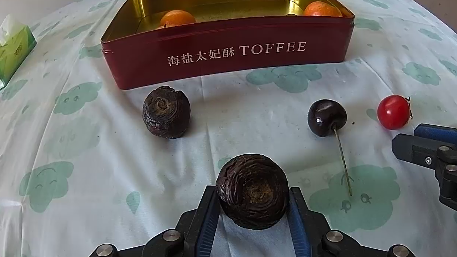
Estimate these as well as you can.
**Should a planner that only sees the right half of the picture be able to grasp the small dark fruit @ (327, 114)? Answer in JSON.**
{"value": "yes"}

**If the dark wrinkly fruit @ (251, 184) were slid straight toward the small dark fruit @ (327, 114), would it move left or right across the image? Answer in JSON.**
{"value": "right"}

